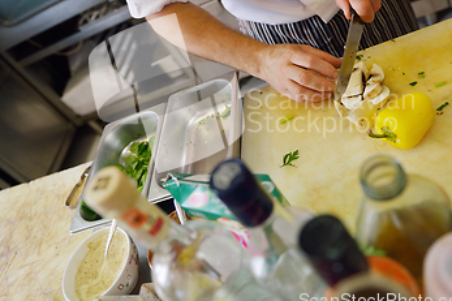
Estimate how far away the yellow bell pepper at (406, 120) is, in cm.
78.9
